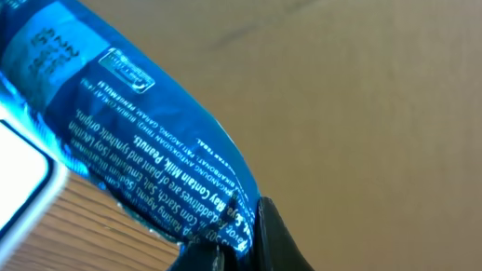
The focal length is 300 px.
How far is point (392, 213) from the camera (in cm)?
38.5
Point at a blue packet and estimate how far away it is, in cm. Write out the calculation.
Position in the image: (118, 122)
Edges: (52, 153), (140, 51)
Size in pixels = √((140 − 52)² + (153 − 51)²) = 135 px
True size ≈ 3.5 cm
Depth = focal length × true size ÷ size in pixels = 300 × 3.5 ÷ 135 = 7.8 cm
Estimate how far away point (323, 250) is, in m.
0.463
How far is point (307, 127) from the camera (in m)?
0.268
